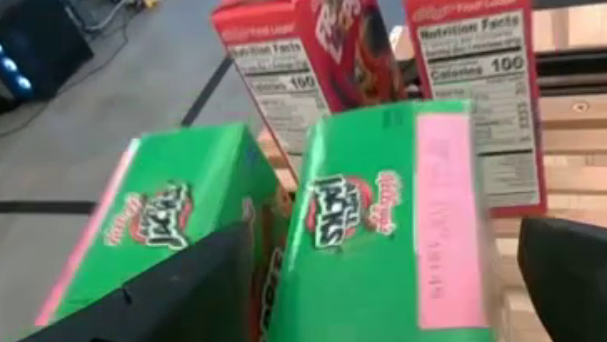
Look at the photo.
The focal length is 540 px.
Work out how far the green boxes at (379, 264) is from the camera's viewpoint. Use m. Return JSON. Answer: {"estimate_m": 0.10}
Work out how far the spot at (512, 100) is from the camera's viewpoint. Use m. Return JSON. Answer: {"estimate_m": 0.20}
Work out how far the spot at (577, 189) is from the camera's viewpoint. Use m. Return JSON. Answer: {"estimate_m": 0.25}
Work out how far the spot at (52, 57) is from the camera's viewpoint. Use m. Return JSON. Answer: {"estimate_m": 2.88}
